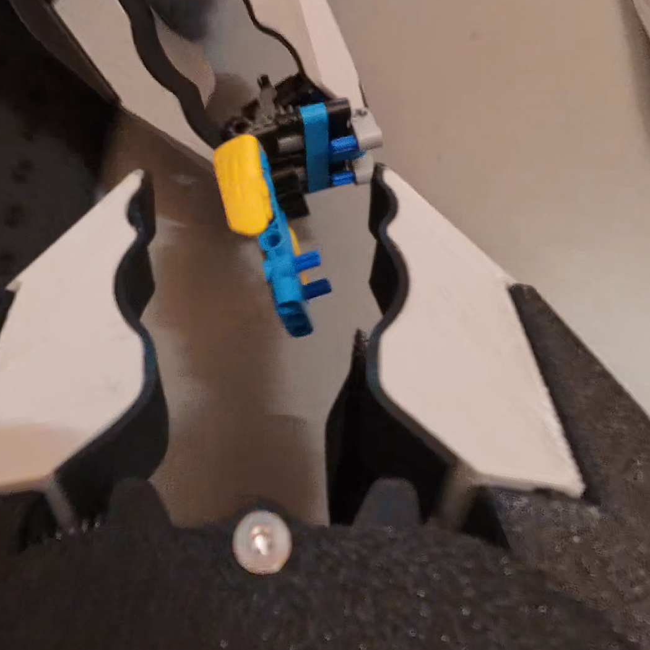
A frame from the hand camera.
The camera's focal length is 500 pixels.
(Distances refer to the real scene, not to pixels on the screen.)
From point x=169, y=483 to point x=324, y=25 it is one hundred seventy-one millimetres.
Point x=297, y=51 sits one hundred forty-six millimetres from the camera.
Between point x=324, y=25 and point x=591, y=325, the more distant from the lens is point x=591, y=325.
Of the pair point x=567, y=332 and point x=47, y=76, the one farther out is point x=47, y=76.
